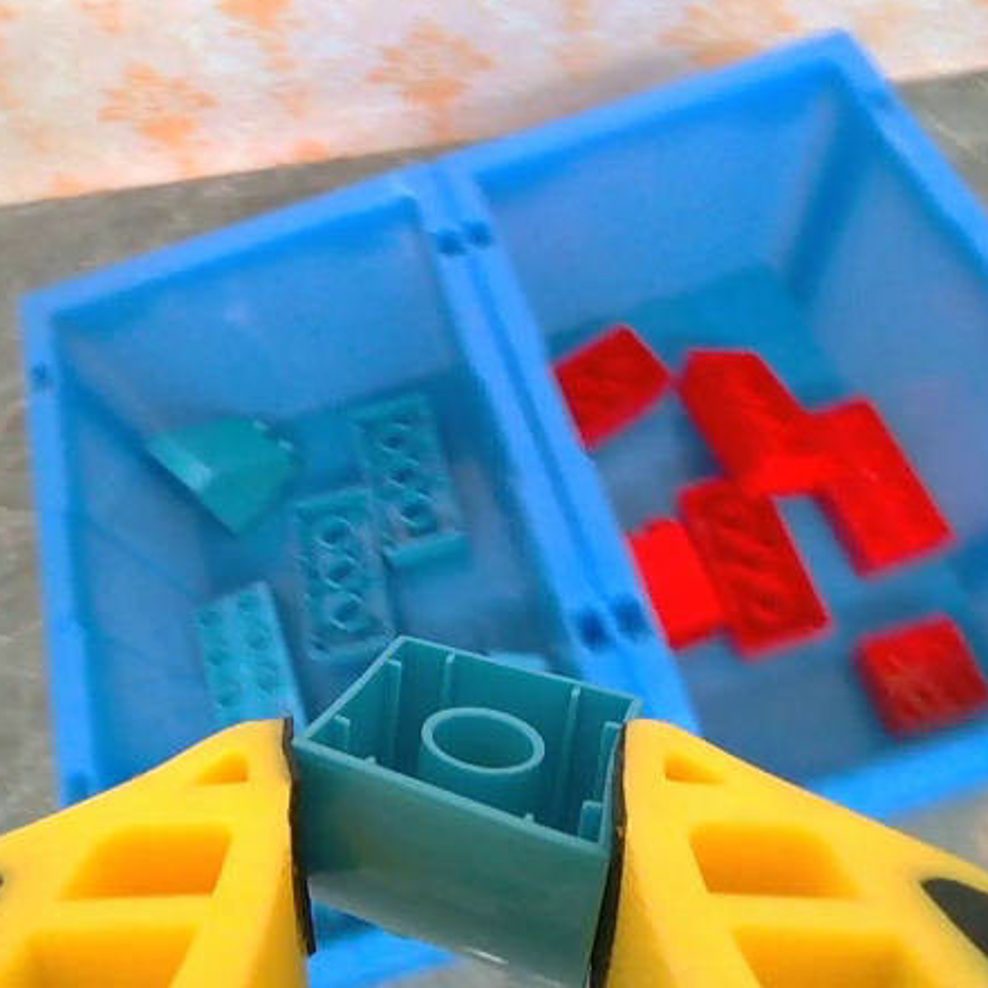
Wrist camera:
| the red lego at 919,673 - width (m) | 0.036 |
